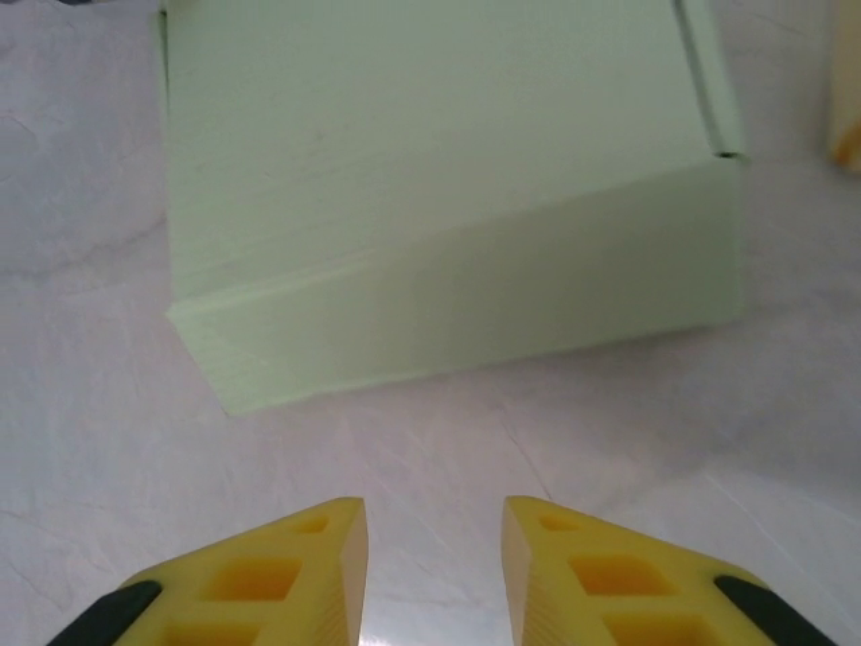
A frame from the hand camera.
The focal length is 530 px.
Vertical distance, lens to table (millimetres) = 160
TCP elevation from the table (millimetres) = 69
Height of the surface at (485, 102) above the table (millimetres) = 44
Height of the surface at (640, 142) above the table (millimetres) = 45
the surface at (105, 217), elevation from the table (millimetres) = 0
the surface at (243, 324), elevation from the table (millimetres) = 41
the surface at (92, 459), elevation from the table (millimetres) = 0
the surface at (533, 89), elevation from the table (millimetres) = 44
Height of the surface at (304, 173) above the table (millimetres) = 45
